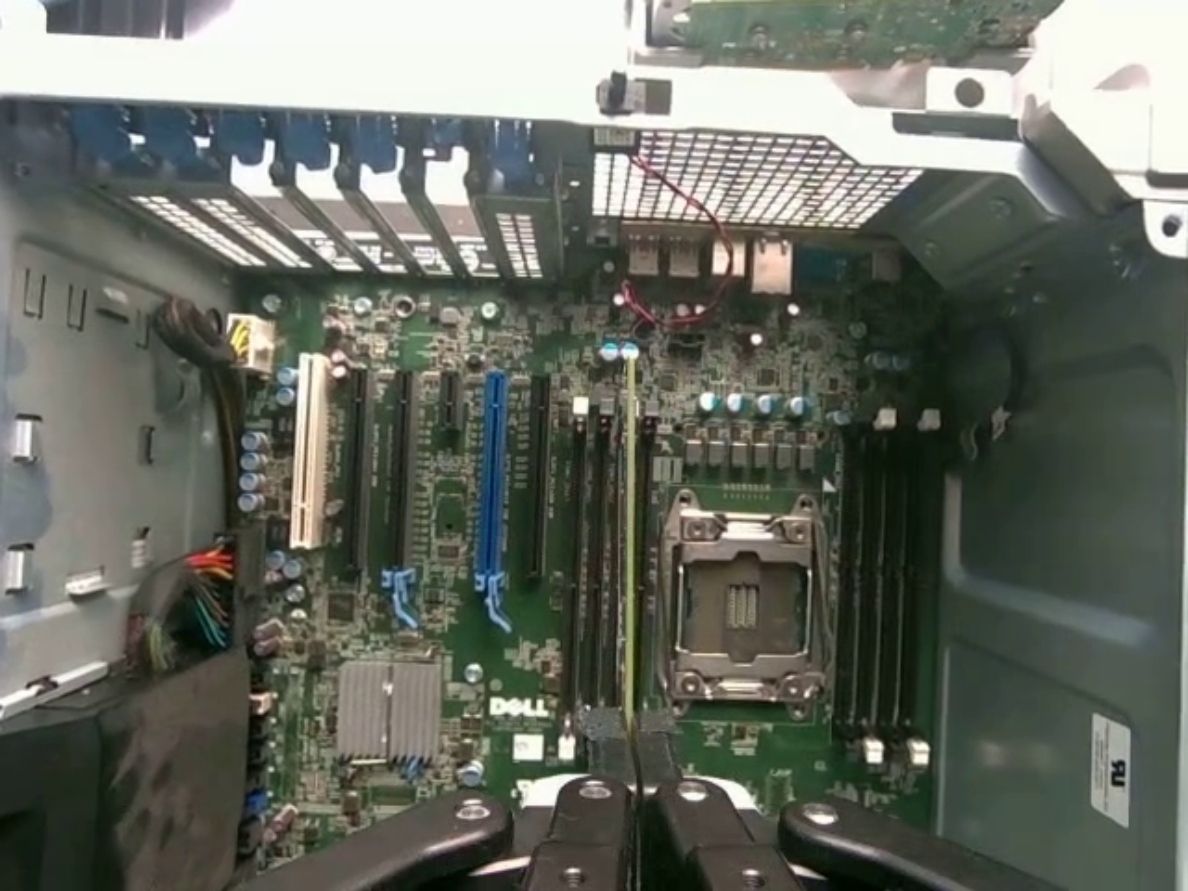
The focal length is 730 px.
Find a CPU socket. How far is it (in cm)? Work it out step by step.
Location: (745, 632)
Edge pixels: (741, 699), (745, 515)
Apparent span = √((745 - 741)² + (699 - 515)²) = 184 px
Actual span ≈ 8.3 cm
Depth = focal length × actual span / apparent span = 730 × 8.3 / 184 = 32.9 cm
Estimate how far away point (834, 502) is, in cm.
33.9
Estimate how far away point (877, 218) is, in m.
0.289
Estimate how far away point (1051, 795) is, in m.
0.255
